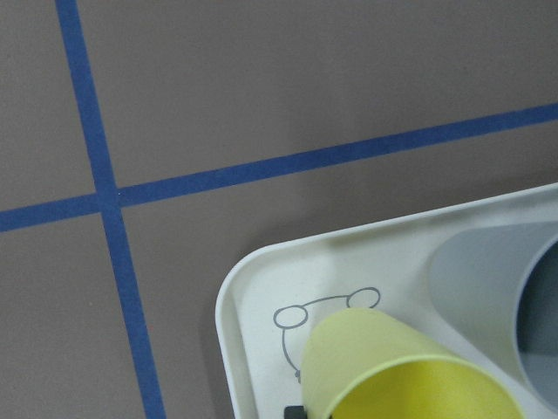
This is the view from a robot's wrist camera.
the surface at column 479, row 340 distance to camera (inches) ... 7.0
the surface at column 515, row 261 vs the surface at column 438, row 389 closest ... surface at column 515, row 261
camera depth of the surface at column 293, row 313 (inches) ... 8.5
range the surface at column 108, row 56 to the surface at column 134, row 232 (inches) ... 3.5
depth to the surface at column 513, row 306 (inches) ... 5.8
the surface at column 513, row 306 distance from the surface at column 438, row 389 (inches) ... 2.5
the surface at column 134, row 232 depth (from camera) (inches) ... 8.2
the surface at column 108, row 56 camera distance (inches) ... 8.1
